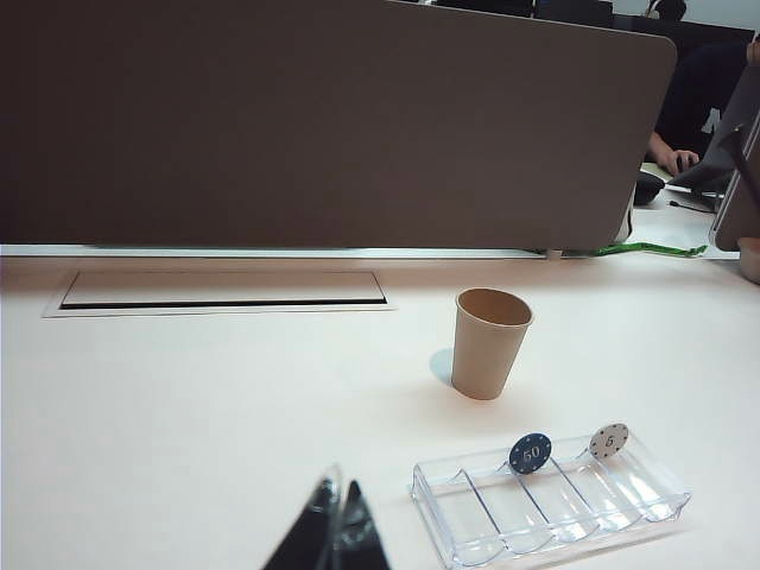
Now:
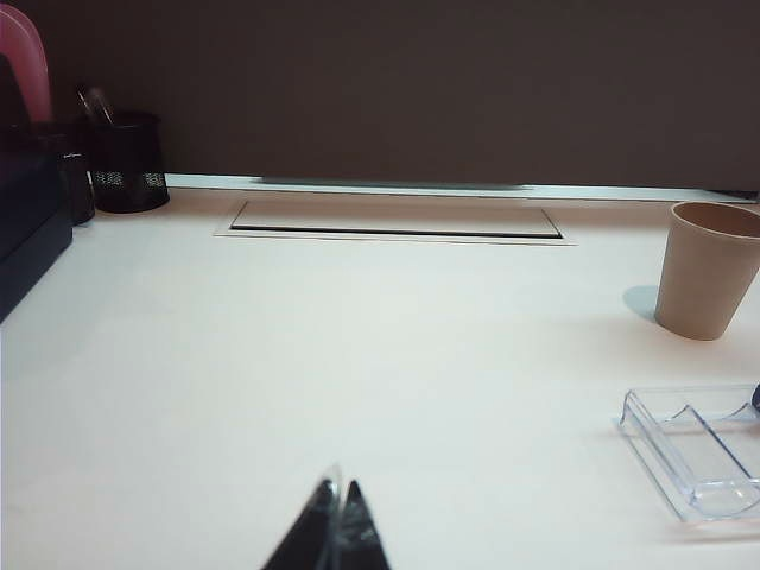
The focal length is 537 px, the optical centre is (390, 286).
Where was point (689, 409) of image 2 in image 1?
[462, 472]
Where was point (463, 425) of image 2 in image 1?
[279, 511]
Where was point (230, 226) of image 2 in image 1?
[60, 305]
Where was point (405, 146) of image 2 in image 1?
[242, 215]
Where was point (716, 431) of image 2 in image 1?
[481, 489]
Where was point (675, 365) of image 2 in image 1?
[460, 427]
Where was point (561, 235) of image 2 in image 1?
[385, 300]
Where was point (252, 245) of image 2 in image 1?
[81, 327]
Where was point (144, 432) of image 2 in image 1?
out of view
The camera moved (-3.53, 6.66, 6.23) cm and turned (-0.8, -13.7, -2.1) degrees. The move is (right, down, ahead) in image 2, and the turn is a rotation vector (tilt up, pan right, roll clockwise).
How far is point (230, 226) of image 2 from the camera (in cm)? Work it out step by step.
In image 1: (60, 305)
Lens distortion: small
With the camera's turn undone = (60, 305) rotated by (0.8, 13.7, 2.1) degrees = (217, 287)
Shift in y = 287 − 226 = 61 px
Pixels from centre = 287 − 286 = 1 px
Depth = (focal length × move down − pixels from centre × move ahead) ÷ shift = (537 × 6.66 − 1 × 6.23) ÷ 61 = (3576.42 − 6.23) ÷ 61 = 3570.19 ÷ 61 = 58.5 cm
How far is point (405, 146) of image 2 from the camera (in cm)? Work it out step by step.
In image 1: (242, 215)
Lens distortion: small
With the camera's turn undone = (242, 215) rotated by (0.8, 13.7, 2.1) degrees = (377, 207)
Shift in y = 207 − 146 = 61 px
Pixels from centre = 207 − 286 = -79 px
Depth = (focal length × move down − pixels from centre × move ahead) ÷ shift = (537 × 6.66 − (-79) × 6.23) ÷ 61 = (3576.42 − (-492.17)) ÷ 61 = 4068.59 ÷ 61 = 66.7 cm
